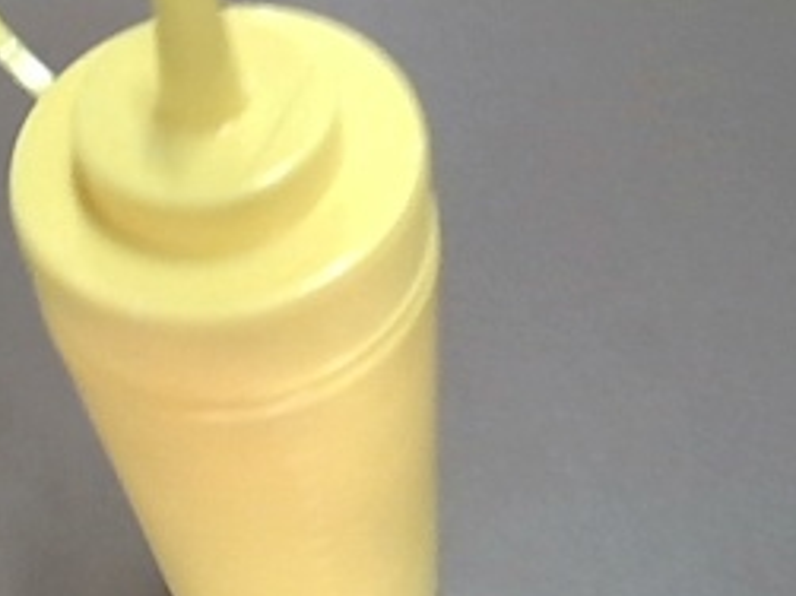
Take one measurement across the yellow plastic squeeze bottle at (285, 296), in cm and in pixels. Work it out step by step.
Physical span ≈ 5.8 cm
Opposite edges: (67, 367), (438, 248)
Span in pixels = √((438 − 67)² + (367 − 248)²) = 390 px
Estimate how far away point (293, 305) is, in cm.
16.2
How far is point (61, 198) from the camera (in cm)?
17.1
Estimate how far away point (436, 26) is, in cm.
41.7
